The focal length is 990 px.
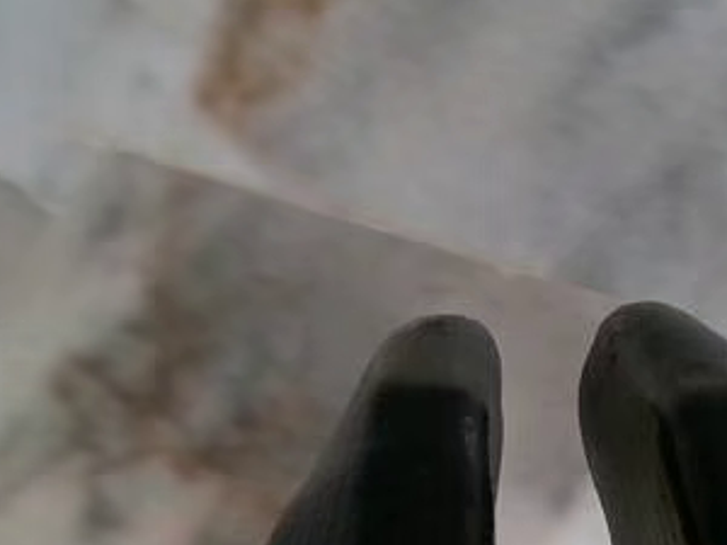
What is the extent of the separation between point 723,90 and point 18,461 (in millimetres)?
625

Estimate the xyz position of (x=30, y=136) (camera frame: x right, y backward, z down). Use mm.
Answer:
(-276, -859, -113)

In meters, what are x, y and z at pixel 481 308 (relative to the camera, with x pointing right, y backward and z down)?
(0.082, -0.673, 0.026)

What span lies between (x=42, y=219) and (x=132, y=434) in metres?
0.199

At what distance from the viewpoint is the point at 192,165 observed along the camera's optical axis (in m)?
0.776

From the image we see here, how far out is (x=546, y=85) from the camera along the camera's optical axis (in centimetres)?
66.9

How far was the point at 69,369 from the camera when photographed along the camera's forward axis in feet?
2.709

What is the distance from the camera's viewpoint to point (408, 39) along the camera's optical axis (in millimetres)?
704

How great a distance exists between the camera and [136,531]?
2.585 ft

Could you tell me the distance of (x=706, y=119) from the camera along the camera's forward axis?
0.633m

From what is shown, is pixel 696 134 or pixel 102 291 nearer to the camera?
pixel 696 134

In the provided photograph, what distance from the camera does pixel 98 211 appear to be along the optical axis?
82.1 cm

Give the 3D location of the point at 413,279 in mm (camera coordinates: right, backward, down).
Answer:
(36, -690, 6)

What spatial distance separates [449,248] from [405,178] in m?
0.059

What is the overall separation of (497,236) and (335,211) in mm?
120

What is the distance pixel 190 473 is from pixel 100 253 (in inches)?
7.63

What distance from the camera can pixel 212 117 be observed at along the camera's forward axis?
77.0 cm

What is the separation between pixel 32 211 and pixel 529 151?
42.9cm

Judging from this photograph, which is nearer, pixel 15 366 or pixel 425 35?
pixel 425 35

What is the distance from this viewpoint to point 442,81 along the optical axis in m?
0.693
